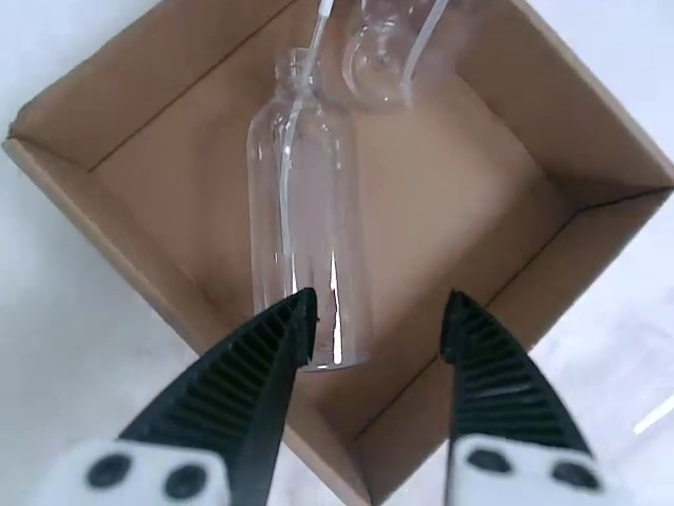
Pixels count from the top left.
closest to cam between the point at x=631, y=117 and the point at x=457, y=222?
The point at x=631, y=117 is in front.
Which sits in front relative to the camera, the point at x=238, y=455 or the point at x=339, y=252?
That would be the point at x=238, y=455.
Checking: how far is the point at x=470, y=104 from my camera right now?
Somewhere near 21.6 cm.
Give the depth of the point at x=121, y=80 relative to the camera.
About 16.4 cm.
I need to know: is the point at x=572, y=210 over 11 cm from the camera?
Yes.
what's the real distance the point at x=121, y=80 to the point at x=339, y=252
Just about 10.1 cm.
